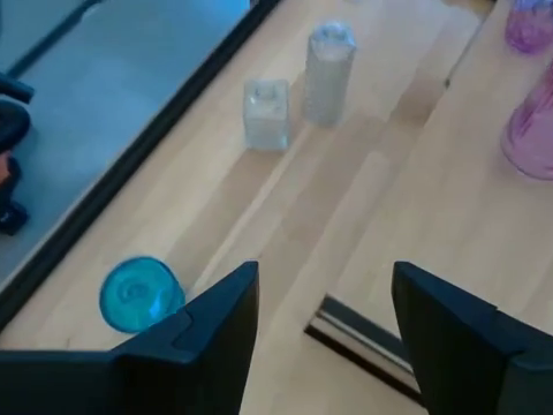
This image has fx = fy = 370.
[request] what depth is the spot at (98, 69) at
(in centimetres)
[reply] 161.6 centimetres
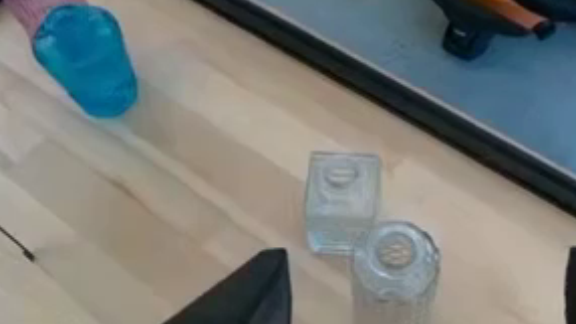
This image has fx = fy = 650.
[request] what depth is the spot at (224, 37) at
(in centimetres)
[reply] 64.2 centimetres
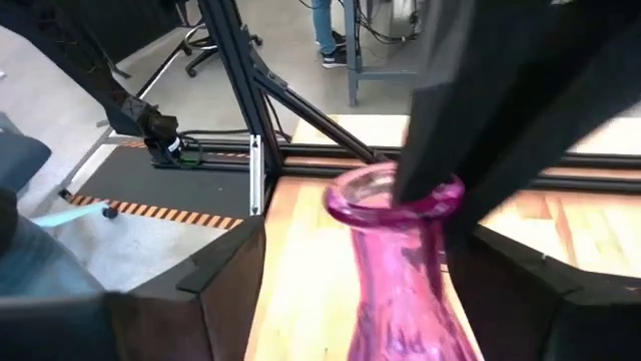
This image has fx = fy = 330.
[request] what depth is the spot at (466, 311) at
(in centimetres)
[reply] 8.9 centimetres
